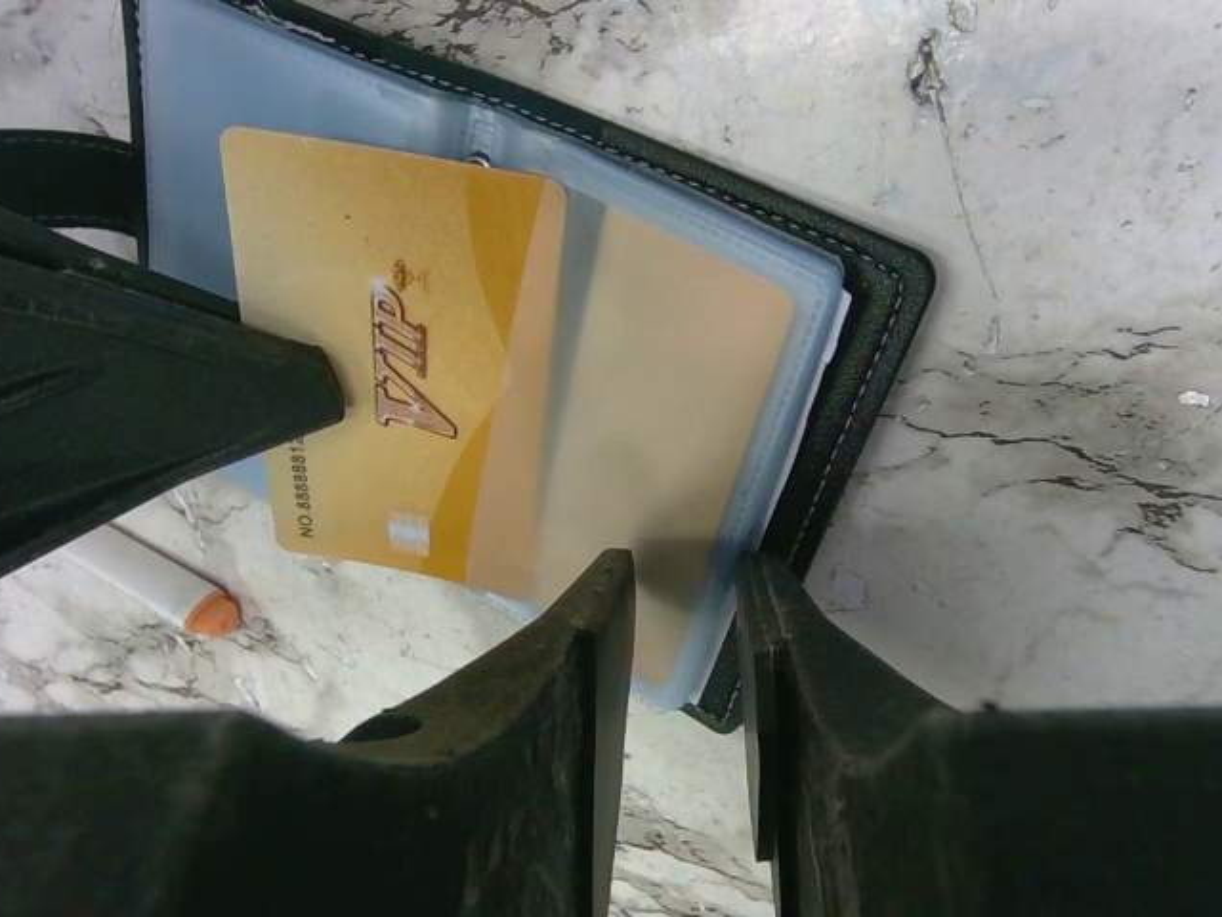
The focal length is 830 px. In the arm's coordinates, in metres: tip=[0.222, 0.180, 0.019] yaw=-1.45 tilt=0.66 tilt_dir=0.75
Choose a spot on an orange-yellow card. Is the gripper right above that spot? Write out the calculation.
Orange-yellow card: at (396, 247)
Spot straight below the gripper: (689, 564)
Offset right in the image: about -0.048 m
Offset up in the image: about 0.055 m
Image right, in the arm's axes = (cos(yaw), sin(yaw)) = (cos(-1.45), sin(-1.45)) = (0.121, -0.993)
Image up, in the arm's axes = (-sin(yaw), cos(yaw)) = (0.993, 0.121)
Move = offset right * image right + offset up * image up = -0.048 * (0.121, -0.993) + 0.055 * (0.993, 0.121) = (0.049, 0.054) m
Target = tip + move = (0.222, 0.180) + (0.049, 0.054) = (0.271, 0.234) m
Distance to move = sqrt(0.049^2 + 0.054^2) = 0.073 m
Lined up (within 0.02 m)? 0.073 >= 0.02, so no
